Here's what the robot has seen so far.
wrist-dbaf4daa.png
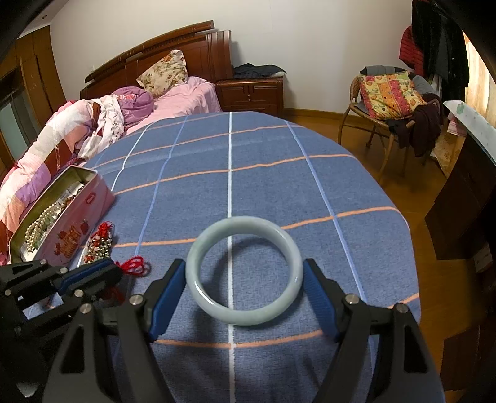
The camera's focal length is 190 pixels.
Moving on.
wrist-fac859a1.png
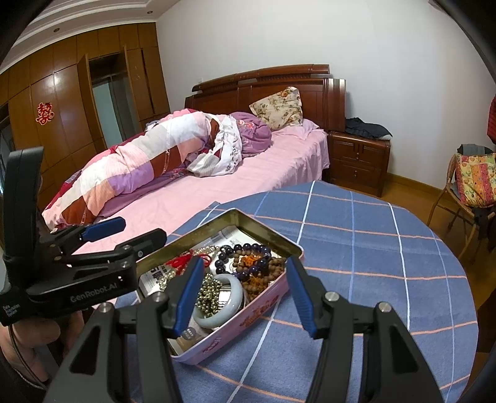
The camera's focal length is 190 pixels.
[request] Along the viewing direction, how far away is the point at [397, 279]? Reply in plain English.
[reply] Seen from the camera, the point at [397, 279] lies at a depth of 19.2 centimeters.
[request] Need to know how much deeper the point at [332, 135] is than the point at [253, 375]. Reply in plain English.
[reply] Along the optical axis, the point at [332, 135] lies beyond the point at [253, 375] by 117.5 centimeters.
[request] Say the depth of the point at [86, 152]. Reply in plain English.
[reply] From the viewpoint of this photo, the point at [86, 152] is 189.4 centimeters away.
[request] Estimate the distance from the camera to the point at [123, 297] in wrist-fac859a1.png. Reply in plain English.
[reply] The point at [123, 297] in wrist-fac859a1.png is at a depth of 23.4 centimeters.
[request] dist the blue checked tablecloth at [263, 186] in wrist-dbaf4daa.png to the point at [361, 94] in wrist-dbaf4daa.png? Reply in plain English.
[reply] The blue checked tablecloth at [263, 186] in wrist-dbaf4daa.png and the point at [361, 94] in wrist-dbaf4daa.png are 123.3 centimeters apart.
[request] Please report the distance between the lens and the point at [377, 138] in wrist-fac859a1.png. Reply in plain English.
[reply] The camera depth at the point at [377, 138] in wrist-fac859a1.png is 115.4 centimeters.
